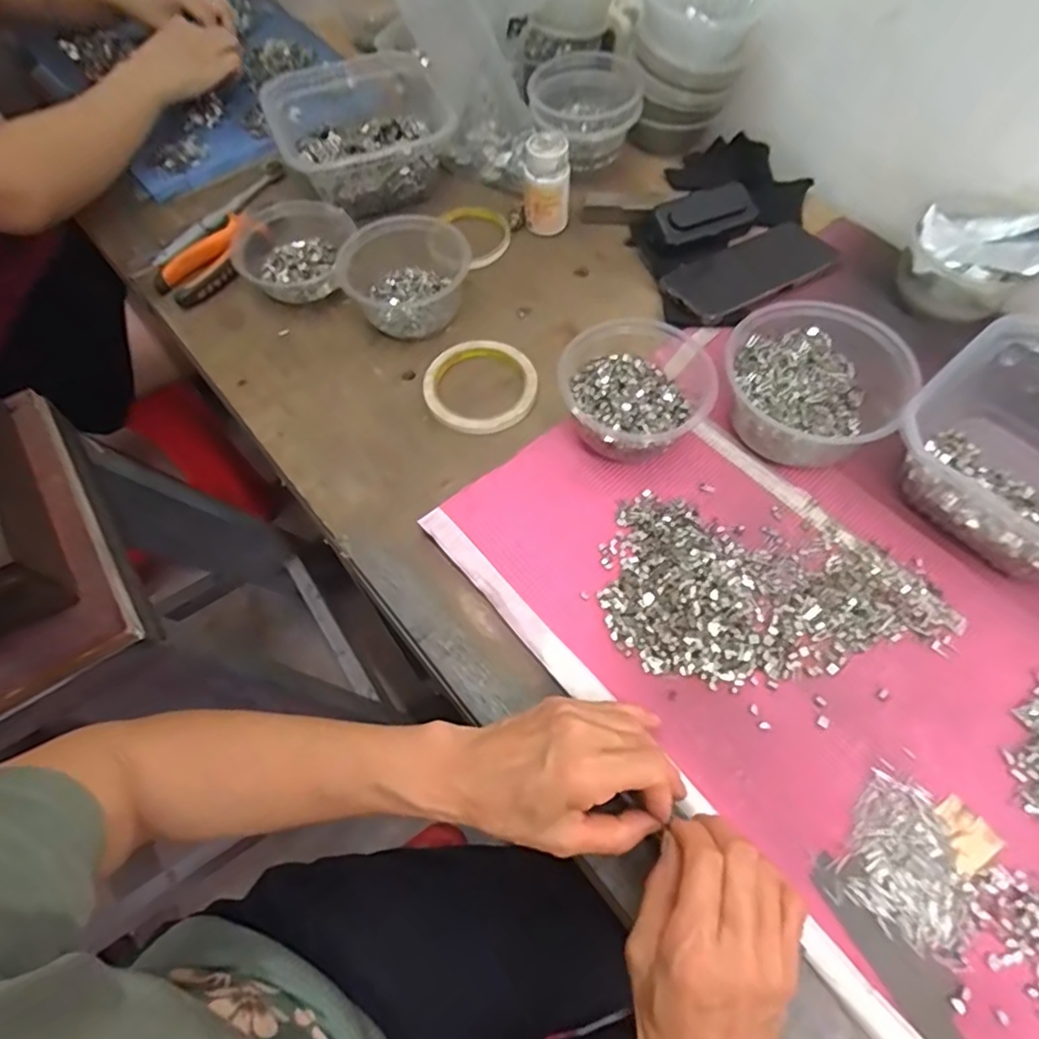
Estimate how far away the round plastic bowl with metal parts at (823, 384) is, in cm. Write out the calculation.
Edges: (727, 381), (921, 381)
Physical span ≈ 15.3 cm
Span in pixels = 921 − 727 = 194 px
Focal length ≈ 630 px
Distance from the camera = focal length × physical span ÷ span in pixels = 630 × 15.3 ÷ 194 = 49.7 cm
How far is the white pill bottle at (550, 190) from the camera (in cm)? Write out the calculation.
Edges: (546, 130), (546, 237)
Physical span ≈ 10.5 cm
Span in pixels = 237 − 130 = 107 px
Distance from the camera = focal length × physical span ÷ span in pixels = 630 × 10.5 ÷ 107 = 61.8 cm
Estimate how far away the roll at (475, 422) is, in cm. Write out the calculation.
Edges: (422, 387), (538, 387)
Physical span ≈ 10.2 cm
Span in pixels = 538 − 422 = 116 px
Distance from the camera = focal length × physical span ÷ span in pixels = 630 × 10.2 ÷ 116 = 55.4 cm
